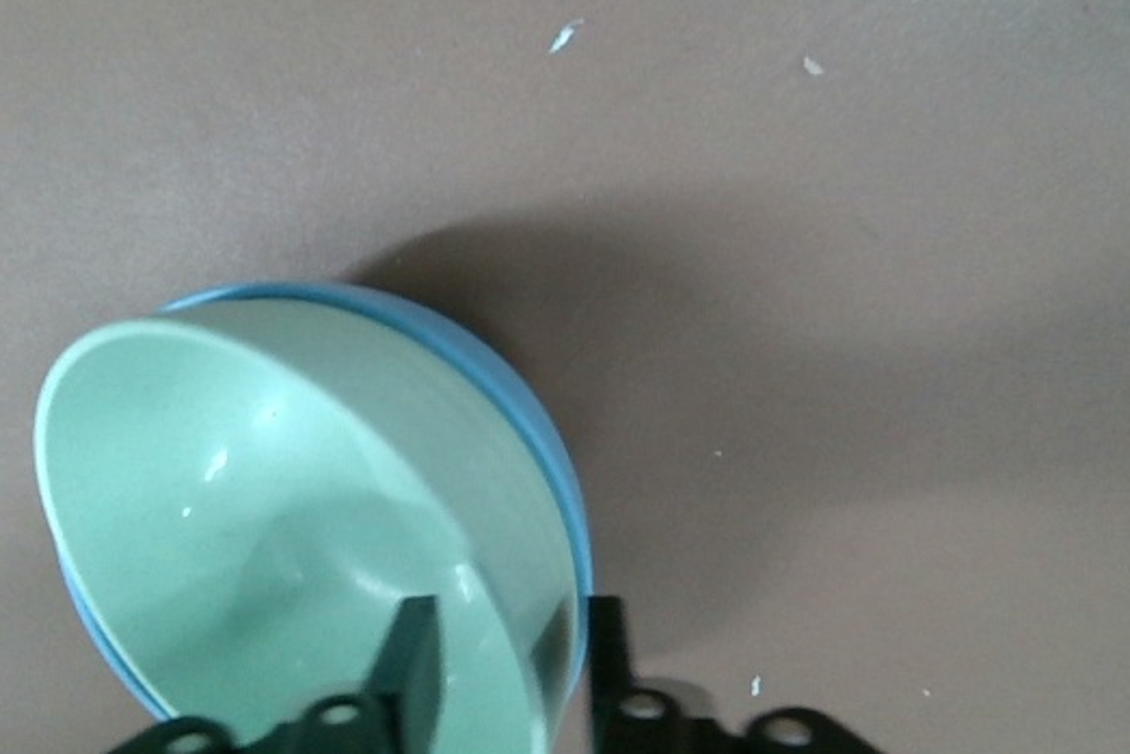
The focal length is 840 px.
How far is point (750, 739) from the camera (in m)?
0.108
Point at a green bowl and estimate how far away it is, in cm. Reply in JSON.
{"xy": [268, 469], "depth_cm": 21.4}
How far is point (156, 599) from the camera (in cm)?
19.7
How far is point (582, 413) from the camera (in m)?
0.223
